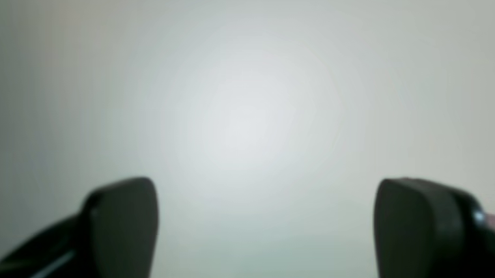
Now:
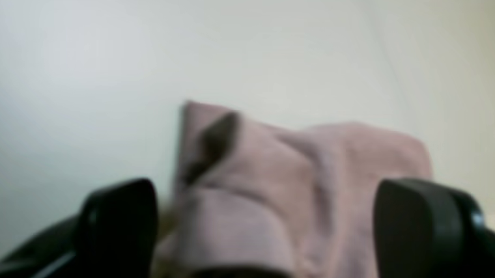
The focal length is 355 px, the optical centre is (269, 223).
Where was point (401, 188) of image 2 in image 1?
on the gripper
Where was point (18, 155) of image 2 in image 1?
[367, 238]
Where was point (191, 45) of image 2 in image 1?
[472, 159]
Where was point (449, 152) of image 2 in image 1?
out of view
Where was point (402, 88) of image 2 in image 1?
out of view
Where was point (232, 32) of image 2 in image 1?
out of view
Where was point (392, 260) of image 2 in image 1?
on the gripper
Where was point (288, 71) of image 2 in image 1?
out of view
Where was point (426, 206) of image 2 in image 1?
on the gripper
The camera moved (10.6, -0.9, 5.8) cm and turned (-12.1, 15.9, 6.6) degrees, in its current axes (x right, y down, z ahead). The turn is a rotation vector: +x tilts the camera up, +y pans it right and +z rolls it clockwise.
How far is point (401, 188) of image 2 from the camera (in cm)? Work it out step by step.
Match in image 1: it moves with the camera, so can't triangulate
Depth ~ 8.4 cm
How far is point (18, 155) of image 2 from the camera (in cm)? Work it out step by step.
Match in image 1: (367, 238)
Lens distortion: small
Corrected for the turn = (367, 238) rotated by (12.1, -15.9, -6.6) degrees = (263, 157)
Shift in x = 263 - 18 = 245 px
Pixels from centre = 263 - 269 = -6 px
Depth = (focal length * move right - pixels from centre * move ahead) / shift = (355 * 10.6 - (-6) * 5.8) / 245 = (3763 - (-34.8)) / 245 = 3797.8 / 245 = 15.5 cm
